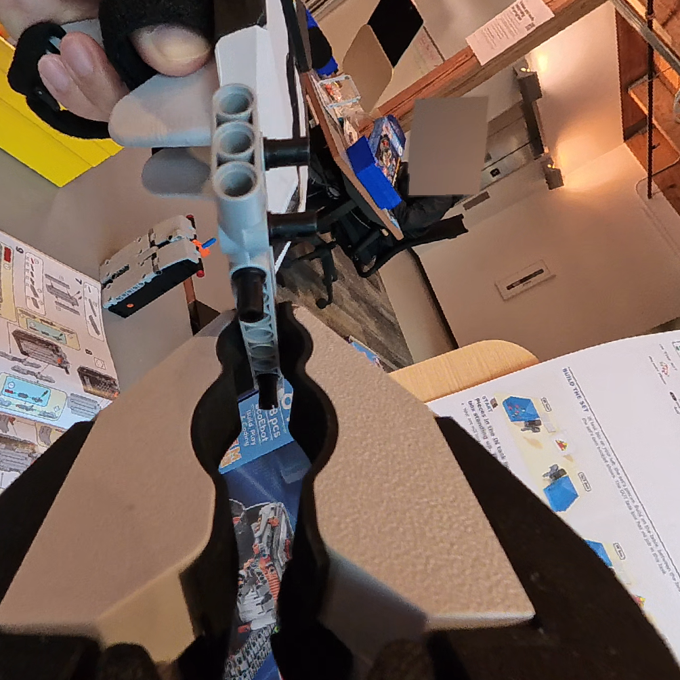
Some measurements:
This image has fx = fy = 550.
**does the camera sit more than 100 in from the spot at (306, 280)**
Yes.

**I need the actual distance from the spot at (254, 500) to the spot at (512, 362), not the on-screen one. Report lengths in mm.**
The Euclidean distance from the spot at (254, 500) to the spot at (512, 362) measures 281 mm.

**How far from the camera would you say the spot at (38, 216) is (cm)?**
In this image, the depth of the spot at (38, 216) is roughly 51.6 cm.

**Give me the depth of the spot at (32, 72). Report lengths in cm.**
The camera sees the spot at (32, 72) at a depth of 20.4 cm.

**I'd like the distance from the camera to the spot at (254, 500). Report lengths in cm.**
The spot at (254, 500) has a depth from the camera of 45.3 cm.

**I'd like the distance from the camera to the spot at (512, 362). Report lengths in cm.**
Relative to the camera, the spot at (512, 362) sits at a depth of 55.4 cm.

